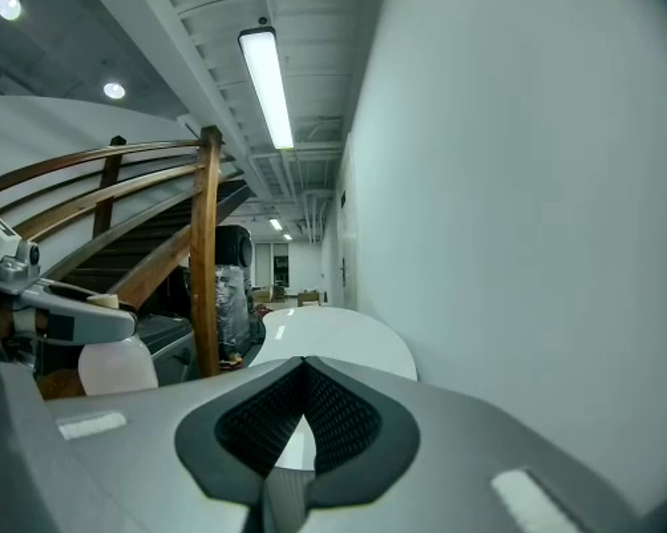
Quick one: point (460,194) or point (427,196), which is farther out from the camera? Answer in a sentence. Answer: Point (427,196) is farther.
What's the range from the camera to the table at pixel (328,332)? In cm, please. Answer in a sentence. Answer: That's 82.5cm.
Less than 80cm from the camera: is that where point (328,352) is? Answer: yes
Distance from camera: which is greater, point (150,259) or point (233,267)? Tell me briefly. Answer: Probably point (233,267).
